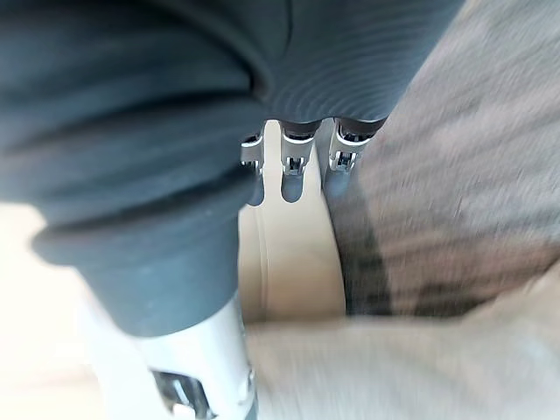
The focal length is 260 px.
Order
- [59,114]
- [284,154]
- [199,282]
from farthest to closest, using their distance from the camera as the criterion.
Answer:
[284,154] > [199,282] > [59,114]

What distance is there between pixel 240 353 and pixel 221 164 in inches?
2.27

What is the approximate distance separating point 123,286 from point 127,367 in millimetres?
75

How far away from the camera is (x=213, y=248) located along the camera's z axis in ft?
0.204

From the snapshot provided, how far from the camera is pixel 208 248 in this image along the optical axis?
6.1 centimetres

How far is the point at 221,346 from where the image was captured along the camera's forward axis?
0.074 metres

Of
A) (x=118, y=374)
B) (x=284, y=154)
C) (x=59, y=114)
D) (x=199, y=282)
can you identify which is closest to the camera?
(x=59, y=114)

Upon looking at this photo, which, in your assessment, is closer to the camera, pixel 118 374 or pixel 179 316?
pixel 179 316

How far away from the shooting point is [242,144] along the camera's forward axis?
0.461ft

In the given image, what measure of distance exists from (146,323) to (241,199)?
38mm

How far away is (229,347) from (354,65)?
8.2cm

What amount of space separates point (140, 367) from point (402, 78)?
0.139 m

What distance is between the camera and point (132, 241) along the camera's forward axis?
0.053 m

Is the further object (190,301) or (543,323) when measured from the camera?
(543,323)

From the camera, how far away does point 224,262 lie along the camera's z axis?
67 millimetres

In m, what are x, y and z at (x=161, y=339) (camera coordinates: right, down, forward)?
(-0.028, 0.030, 0.066)

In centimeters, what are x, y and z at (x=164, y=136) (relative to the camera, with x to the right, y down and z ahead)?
(-2.0, -1.5, 4.7)

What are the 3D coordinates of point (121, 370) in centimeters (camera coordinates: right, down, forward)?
(-6.5, 6.3, 11.1)

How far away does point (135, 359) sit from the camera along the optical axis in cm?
11.0

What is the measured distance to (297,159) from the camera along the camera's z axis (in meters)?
0.163

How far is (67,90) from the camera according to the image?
4.0 centimetres

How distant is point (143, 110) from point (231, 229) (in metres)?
0.032
